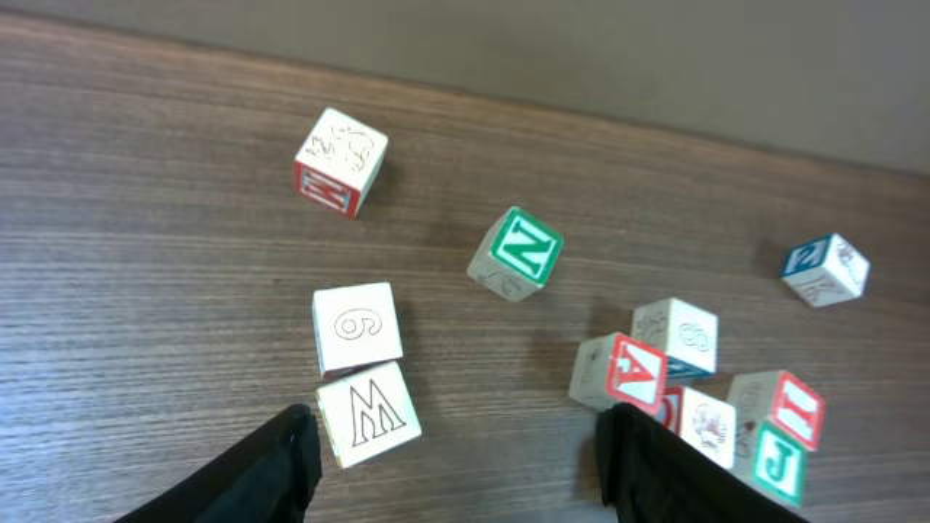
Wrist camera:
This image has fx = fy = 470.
> Exercise: find the lateral displacement from the fingertips to the blue-faced wooden cube near (824, 273). No need to be exact. Tell me briefly.
Close to 214 millimetres right.
> fingers to the pale wooden cube near (366, 406) how far
No need to be exact. Tell me briefly.
88 millimetres.
> Moving forward 400 millimetres along where it's aimed, does the hand stay short of the blue-faced wooden cube near (824, 273)? True or false?
False.
